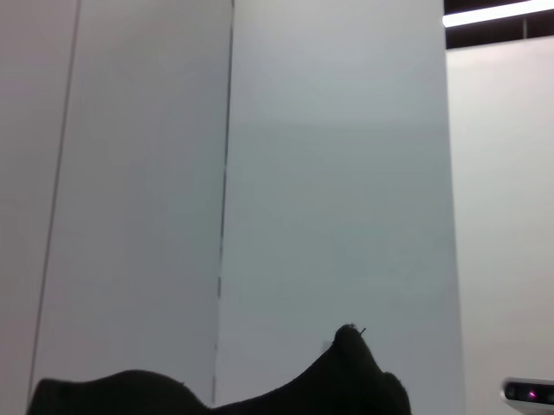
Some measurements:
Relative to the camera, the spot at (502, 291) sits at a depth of 227cm.
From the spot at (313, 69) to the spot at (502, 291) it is 169cm.
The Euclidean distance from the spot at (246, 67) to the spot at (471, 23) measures 206cm.
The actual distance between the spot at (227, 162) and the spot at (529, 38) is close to 217cm.
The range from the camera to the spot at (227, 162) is 98cm.
